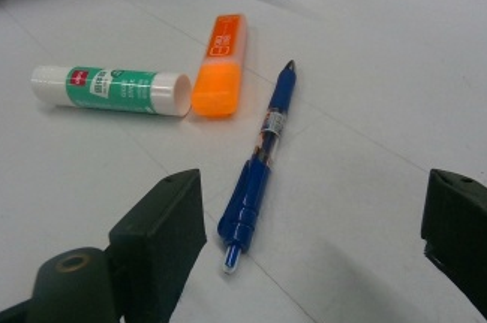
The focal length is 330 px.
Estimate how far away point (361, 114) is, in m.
0.196
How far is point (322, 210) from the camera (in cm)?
15.5
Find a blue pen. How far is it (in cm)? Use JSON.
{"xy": [261, 166], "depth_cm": 16.3}
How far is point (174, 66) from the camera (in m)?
0.241
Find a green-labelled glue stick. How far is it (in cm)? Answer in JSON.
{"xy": [108, 87], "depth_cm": 19.1}
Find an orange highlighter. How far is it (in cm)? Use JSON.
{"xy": [222, 63], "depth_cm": 20.6}
